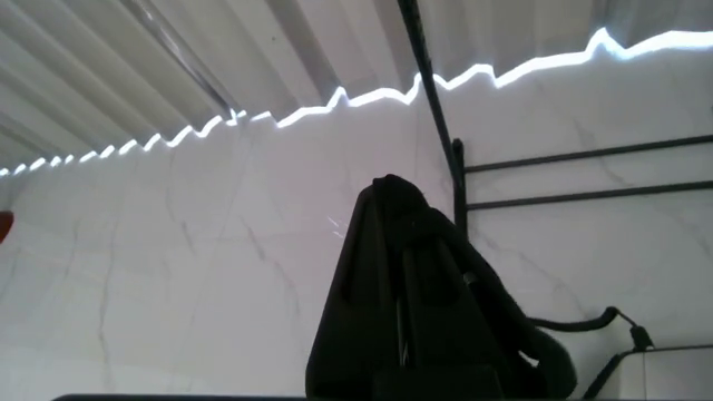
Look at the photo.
measured distance the spot at (x=282, y=363) to the spot at (x=220, y=136) (m): 1.12
the spot at (x=149, y=348) depth value (m): 1.19
camera depth of the spot at (x=220, y=136) (m): 1.71
the spot at (x=358, y=173) camera depth (m): 1.33
range to the spot at (x=511, y=234) (m): 1.03
Euclidean the spot at (x=273, y=48)–the spot at (x=119, y=352) (m): 1.24
farther one between the spot at (x=273, y=48) and the spot at (x=119, y=352): spot at (x=273, y=48)
the spot at (x=282, y=363) camera range (m): 1.01
